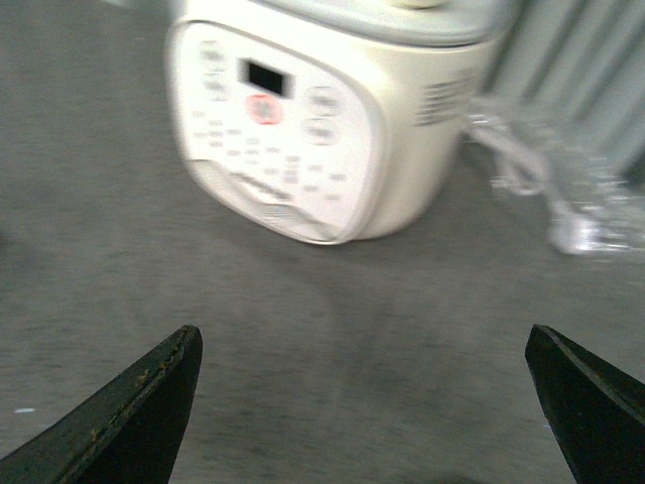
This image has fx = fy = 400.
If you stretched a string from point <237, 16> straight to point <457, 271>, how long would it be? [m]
Straight-line distance, point <237, 16> to point <457, 271>: 0.235m.
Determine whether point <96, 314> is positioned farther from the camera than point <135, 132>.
no
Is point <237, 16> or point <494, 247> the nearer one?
Measured from the camera, the closer of point <237, 16> and point <494, 247> is point <237, 16>.
